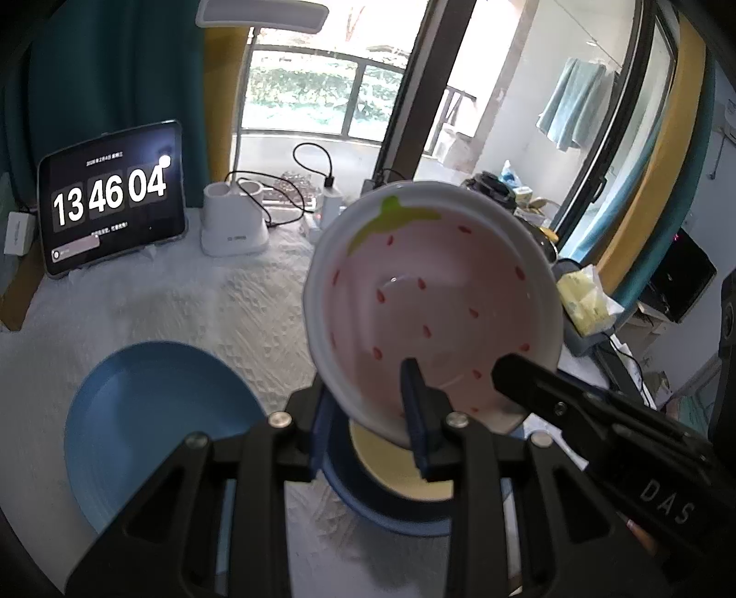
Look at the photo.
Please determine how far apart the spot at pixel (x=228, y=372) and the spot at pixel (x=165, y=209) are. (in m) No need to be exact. It comes to 0.27 metres.
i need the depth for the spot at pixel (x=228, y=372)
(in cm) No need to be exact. 20 centimetres, roughly.
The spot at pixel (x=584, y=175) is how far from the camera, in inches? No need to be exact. Around 30 inches.
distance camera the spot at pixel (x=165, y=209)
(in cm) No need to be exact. Looks like 31 centimetres.
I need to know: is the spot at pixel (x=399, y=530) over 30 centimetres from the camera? no
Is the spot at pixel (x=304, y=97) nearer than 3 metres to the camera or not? yes
